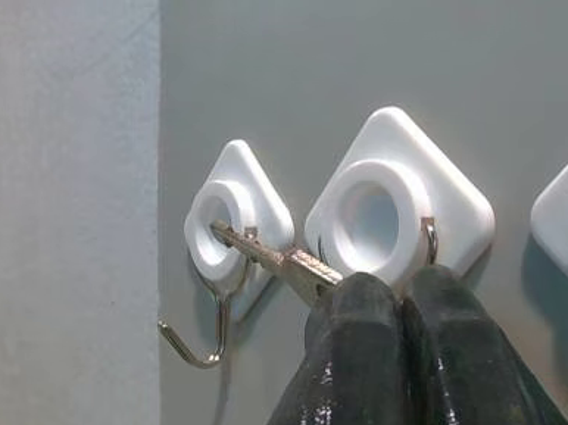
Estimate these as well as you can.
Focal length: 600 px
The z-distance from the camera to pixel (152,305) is 8.5 inches.
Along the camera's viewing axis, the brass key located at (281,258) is 5.8 inches out.
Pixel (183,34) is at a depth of 8.3 inches.
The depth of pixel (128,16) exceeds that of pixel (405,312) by 6.0 inches.
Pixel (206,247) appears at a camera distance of 6.9 inches.
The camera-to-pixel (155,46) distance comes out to 8.9 inches.
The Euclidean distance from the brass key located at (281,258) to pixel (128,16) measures 5.6 inches.
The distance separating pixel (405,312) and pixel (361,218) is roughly 1.5 inches.
